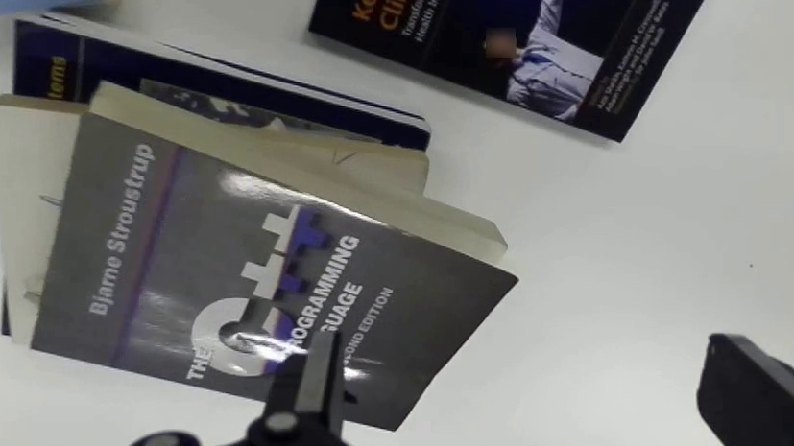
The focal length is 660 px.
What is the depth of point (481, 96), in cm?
44.0
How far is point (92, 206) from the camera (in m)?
0.33
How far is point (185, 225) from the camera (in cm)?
33.6
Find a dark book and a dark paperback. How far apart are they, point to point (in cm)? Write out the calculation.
Dark book: pixel (231, 249), depth ≈ 34.7 cm
Dark paperback: pixel (542, 14), depth ≈ 40.7 cm
Difference across the image ≈ 23.2 cm
Depth difference = 40.7 - 34.7 = 6.0 cm
Straight-line distance = sqrt(difference across the image^2 + depth difference^2) = sqrt(23.2^2 + 6.0^2) = 24.0 cm
